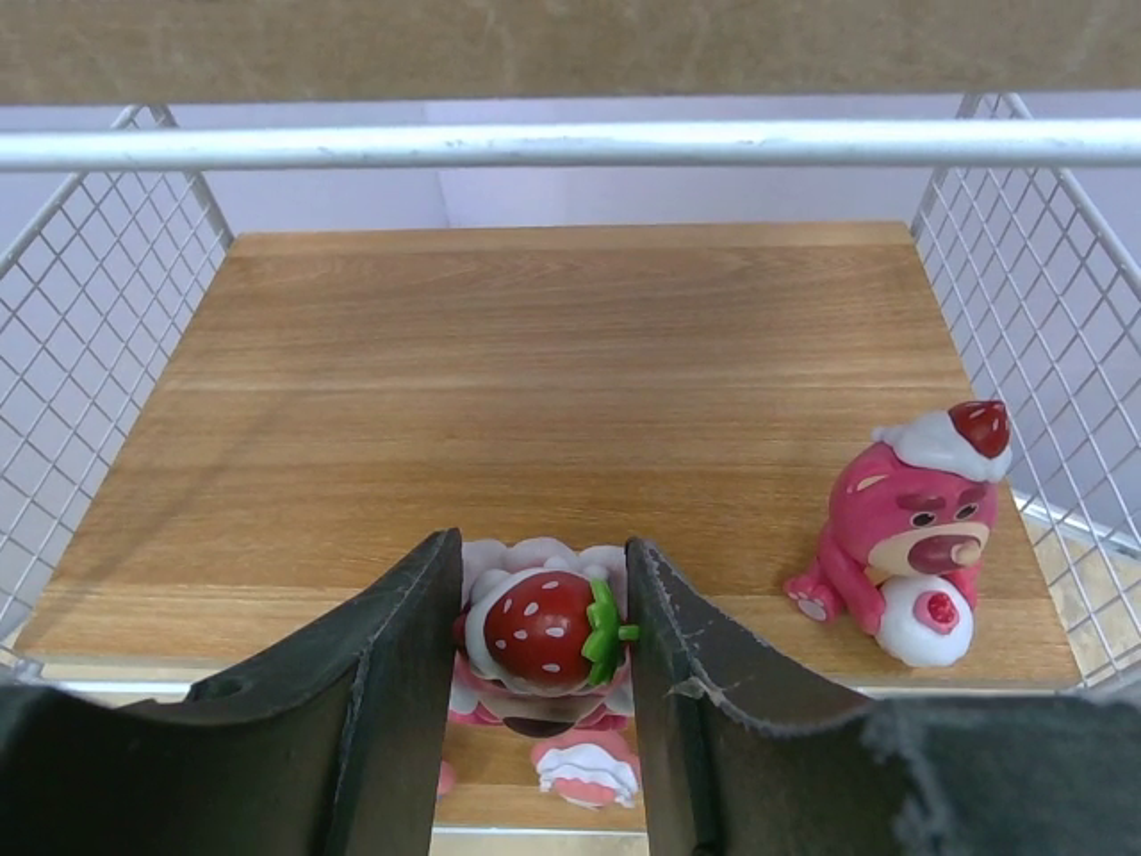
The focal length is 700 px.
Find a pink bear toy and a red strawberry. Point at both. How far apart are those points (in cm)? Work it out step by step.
Pink bear toy: at (913, 507), depth ≈ 14.8 cm
Red strawberry: at (981, 423), depth ≈ 14.5 cm
Difference across the image ≈ 2.2 cm
Depth difference = 14.8 − 14.5 = 0.3 cm
Distance = √(difference across the image² + depth difference²) = √(2.2² + 0.3²) = 2.2 cm
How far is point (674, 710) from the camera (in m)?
0.07
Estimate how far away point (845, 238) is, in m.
0.28
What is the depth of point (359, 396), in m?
0.24
